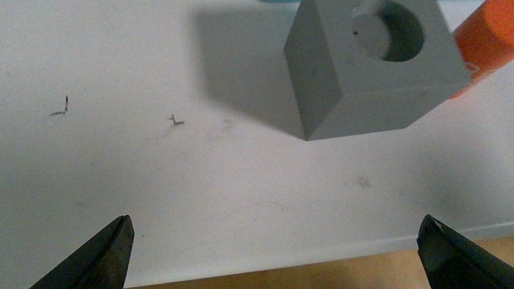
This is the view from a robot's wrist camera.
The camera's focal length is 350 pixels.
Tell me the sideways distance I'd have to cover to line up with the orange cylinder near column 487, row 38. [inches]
right 6
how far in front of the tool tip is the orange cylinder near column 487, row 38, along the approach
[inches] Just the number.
6
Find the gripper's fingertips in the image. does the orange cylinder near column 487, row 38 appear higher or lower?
higher
